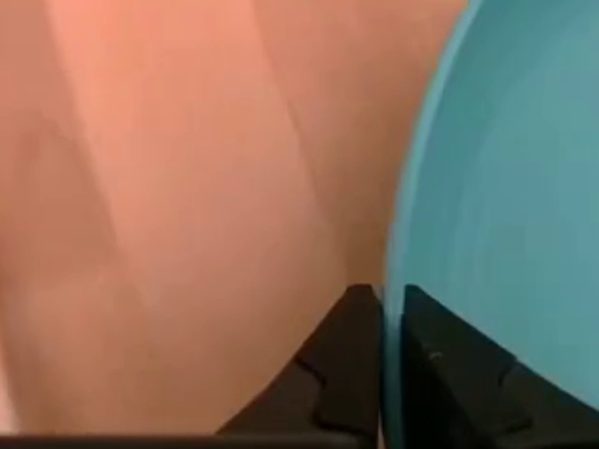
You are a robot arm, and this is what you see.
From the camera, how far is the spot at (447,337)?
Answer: Roughly 82 millimeters.
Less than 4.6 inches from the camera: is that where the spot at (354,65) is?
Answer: no
